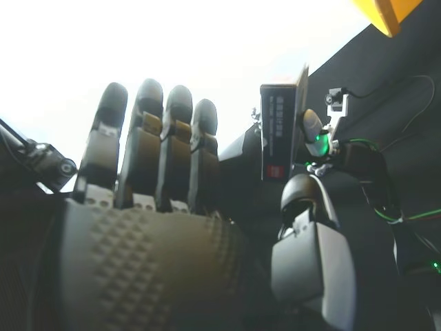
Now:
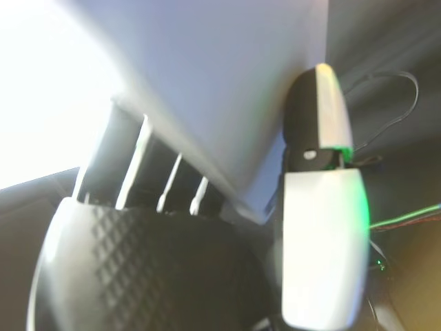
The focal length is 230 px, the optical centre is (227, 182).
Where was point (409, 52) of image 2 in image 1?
out of view
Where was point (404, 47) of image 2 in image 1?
out of view
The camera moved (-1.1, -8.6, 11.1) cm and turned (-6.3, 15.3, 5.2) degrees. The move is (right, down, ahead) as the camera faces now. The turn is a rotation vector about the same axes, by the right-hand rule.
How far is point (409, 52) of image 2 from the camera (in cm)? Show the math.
Same point in image 1: out of view, so can't triangulate
Depth by eye: about 46.4 cm
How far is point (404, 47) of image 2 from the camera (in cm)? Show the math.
Same point in image 1: out of view, so can't triangulate
Depth by eye: about 46.5 cm
